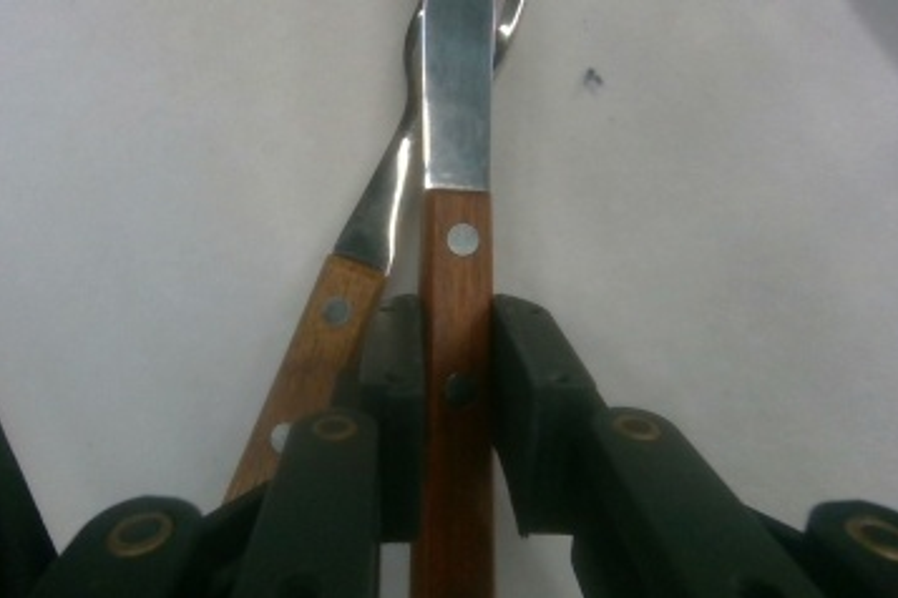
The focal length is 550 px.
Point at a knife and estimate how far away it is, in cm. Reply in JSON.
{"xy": [454, 546], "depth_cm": 8.2}
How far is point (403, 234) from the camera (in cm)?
11.9
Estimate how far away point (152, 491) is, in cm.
12.0
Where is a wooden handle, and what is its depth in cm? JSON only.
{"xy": [323, 345], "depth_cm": 11.0}
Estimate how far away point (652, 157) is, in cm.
12.6
